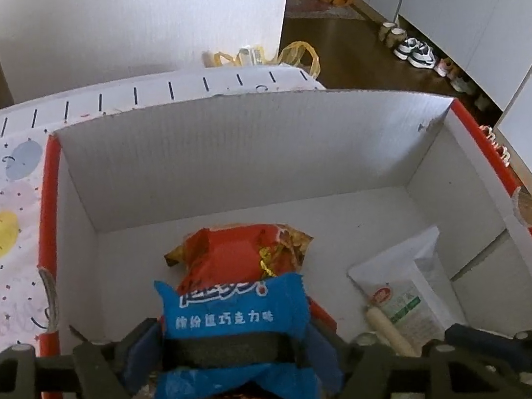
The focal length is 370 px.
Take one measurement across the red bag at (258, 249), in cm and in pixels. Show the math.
Actual size ≈ 9.8 cm
Edges: (170, 265), (311, 241)
Size in pixels = √((311 - 170)² + (265 - 241)²) = 143 px
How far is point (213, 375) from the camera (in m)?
0.149
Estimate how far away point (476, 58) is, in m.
1.408
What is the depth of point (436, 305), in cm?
21.1
